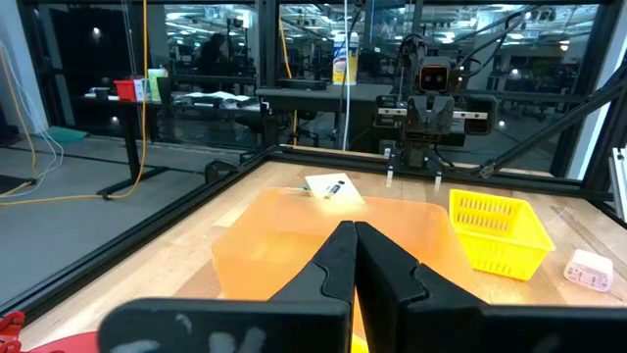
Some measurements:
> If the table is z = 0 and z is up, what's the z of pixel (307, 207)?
Its height is 0.039 metres.
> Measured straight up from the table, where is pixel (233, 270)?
It's 0.048 metres up.
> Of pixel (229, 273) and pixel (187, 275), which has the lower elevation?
It's pixel (187, 275).
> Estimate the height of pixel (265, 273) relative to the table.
Its height is 0.052 metres.
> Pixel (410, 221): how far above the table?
Its height is 0.040 metres.
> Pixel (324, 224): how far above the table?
Its height is 0.017 metres.
